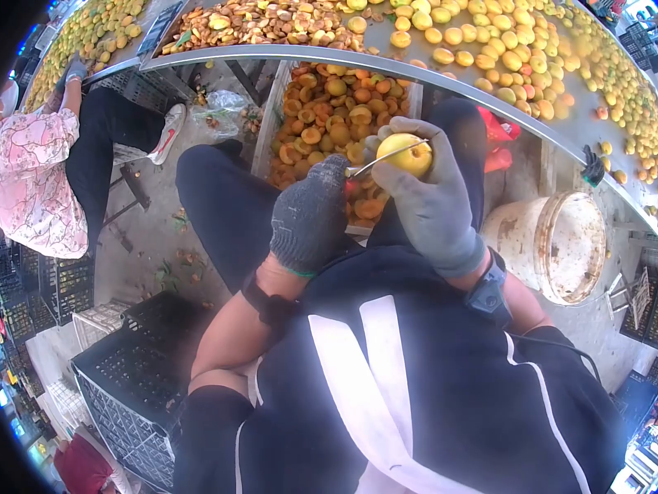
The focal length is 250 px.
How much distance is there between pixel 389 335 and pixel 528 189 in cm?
101.9

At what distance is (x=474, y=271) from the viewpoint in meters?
0.21

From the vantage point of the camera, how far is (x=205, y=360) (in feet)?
0.87

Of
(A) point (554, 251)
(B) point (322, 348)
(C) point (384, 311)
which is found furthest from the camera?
(A) point (554, 251)

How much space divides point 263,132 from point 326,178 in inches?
14.53

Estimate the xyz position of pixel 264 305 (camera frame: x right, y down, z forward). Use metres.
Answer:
(-0.071, 0.063, 0.266)

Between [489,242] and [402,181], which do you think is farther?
[489,242]

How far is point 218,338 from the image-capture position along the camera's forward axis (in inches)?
10.77

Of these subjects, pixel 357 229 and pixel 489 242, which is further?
pixel 489 242

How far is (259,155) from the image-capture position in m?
0.52

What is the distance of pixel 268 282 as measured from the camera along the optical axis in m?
0.27

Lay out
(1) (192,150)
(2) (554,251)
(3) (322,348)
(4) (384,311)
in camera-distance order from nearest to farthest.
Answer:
(3) (322,348) → (4) (384,311) → (1) (192,150) → (2) (554,251)

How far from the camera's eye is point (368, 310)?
0.741ft

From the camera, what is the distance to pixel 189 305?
782 mm

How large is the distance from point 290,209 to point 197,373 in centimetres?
23.6

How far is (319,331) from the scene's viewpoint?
0.677 feet

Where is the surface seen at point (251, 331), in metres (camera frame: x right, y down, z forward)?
(-0.088, 0.094, 0.265)

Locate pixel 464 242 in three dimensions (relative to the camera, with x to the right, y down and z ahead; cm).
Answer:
(11.9, -0.4, 20.0)

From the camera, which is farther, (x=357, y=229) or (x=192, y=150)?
(x=357, y=229)

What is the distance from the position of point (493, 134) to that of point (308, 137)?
1.841 ft

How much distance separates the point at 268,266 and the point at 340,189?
118 mm

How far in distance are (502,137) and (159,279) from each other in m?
1.29

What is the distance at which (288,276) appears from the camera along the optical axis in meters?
0.27
